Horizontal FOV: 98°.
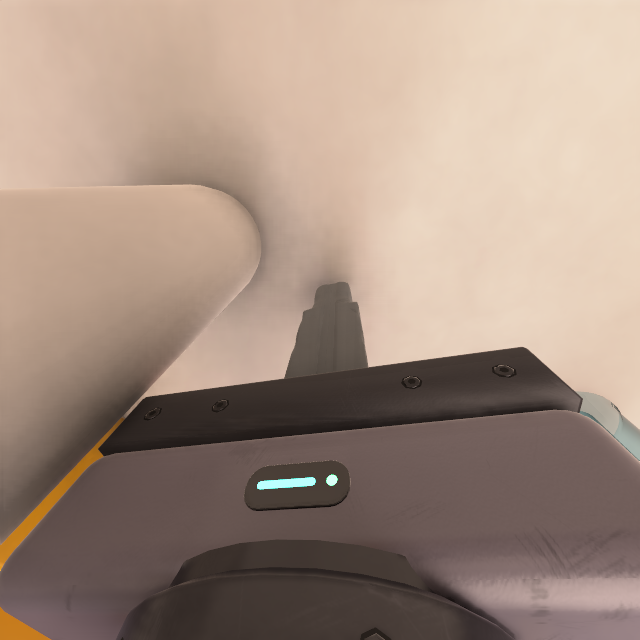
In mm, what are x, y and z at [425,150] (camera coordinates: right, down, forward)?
(60, -96, 156)

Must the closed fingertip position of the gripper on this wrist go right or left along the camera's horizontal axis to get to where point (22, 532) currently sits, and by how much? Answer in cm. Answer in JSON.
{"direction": "left", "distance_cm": 21.2}

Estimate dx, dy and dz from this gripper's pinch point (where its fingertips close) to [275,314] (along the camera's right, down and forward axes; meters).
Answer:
(-0.045, 0.009, 0.026)

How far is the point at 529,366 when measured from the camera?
63 millimetres

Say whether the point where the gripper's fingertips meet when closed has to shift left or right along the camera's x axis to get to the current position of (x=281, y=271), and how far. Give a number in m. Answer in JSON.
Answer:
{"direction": "left", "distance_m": 0.038}

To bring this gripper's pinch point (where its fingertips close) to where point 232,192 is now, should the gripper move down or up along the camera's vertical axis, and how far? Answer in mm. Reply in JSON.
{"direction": "up", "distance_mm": 67}

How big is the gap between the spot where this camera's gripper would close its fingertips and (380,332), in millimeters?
50

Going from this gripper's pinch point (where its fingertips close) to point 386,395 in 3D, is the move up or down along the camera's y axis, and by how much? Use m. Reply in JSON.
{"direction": "down", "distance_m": 0.031}

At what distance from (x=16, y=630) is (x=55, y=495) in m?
0.273

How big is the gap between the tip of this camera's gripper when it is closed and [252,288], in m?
0.064

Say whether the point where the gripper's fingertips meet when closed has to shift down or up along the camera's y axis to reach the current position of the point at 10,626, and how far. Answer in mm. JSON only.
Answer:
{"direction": "down", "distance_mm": 355}

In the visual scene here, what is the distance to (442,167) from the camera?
0.159 m

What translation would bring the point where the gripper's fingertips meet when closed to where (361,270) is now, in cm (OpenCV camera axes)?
(1.8, -2.1, 0.5)

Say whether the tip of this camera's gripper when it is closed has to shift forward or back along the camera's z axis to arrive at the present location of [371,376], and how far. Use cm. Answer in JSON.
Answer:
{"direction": "back", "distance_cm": 11.3}

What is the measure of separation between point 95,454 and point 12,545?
67mm

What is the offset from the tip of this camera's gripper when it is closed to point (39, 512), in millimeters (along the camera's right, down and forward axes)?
(-212, 152, 12)

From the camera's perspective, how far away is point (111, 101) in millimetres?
158

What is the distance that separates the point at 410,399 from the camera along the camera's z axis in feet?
0.203

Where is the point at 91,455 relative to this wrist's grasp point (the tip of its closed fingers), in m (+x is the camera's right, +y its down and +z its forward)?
(-0.209, 0.131, 0.053)
